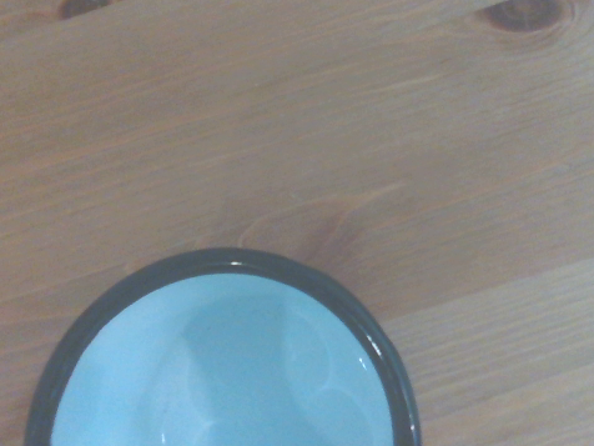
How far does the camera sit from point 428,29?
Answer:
10.4 inches.
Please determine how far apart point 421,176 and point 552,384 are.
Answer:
3.1 inches.
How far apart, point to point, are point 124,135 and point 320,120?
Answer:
2.8 inches.
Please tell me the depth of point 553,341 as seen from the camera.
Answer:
9.5 inches.
